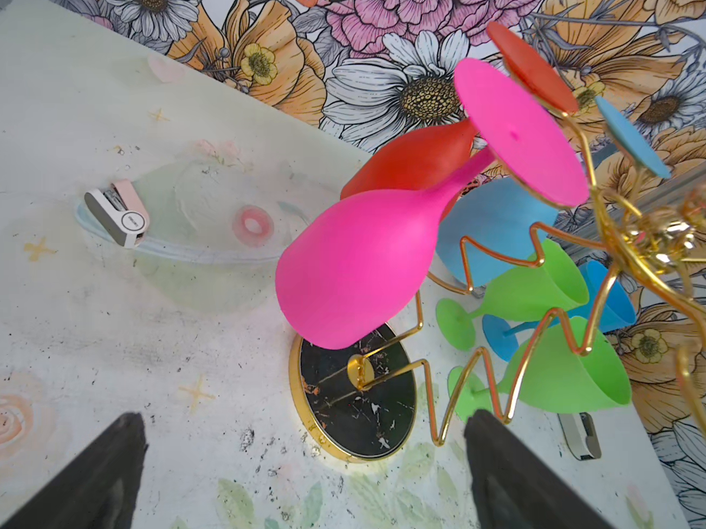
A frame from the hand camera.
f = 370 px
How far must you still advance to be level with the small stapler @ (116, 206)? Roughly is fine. 11 in
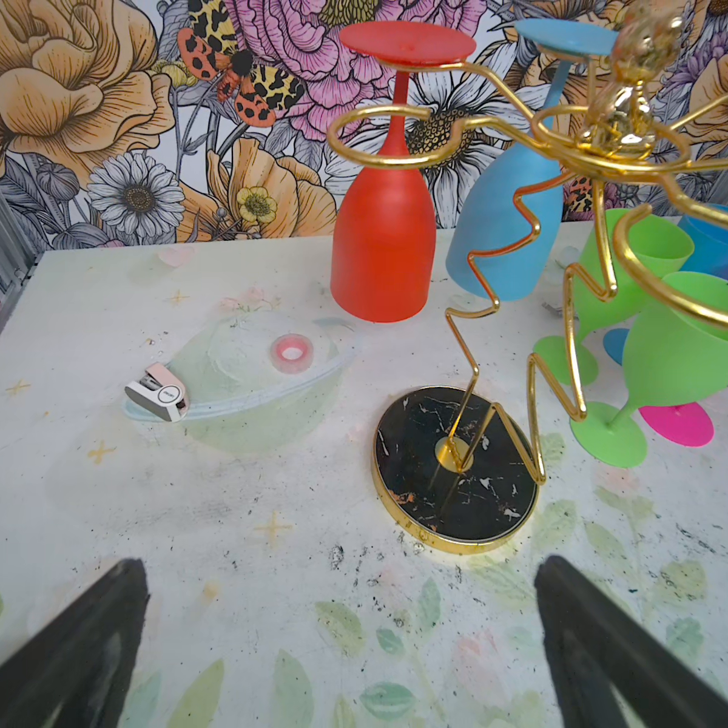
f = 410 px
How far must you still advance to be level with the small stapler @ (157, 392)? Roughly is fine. 11 in
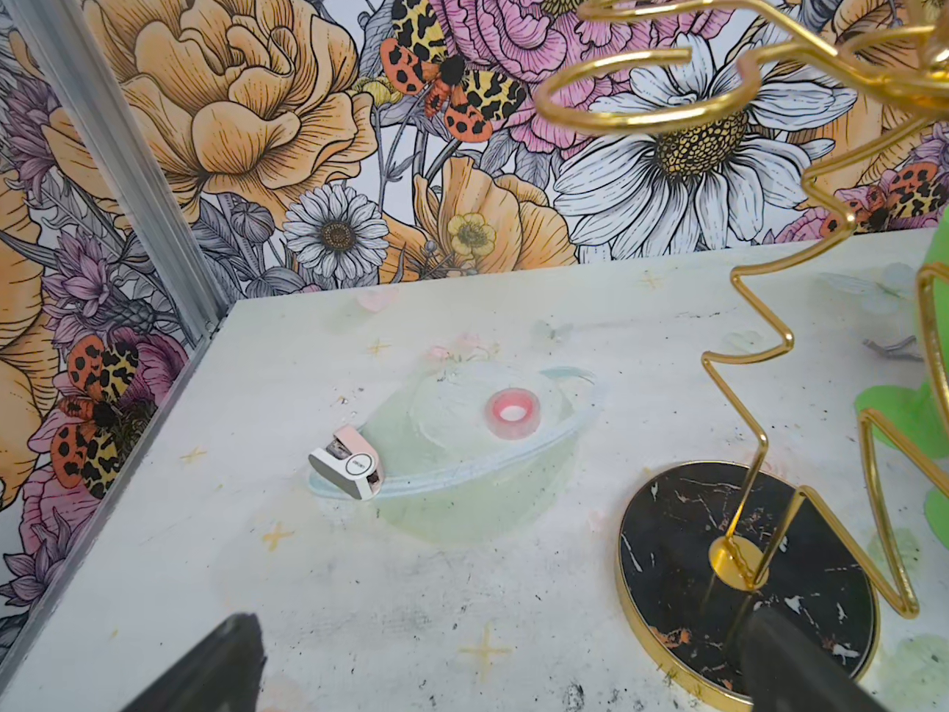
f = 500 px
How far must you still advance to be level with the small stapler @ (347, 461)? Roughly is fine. 10 in
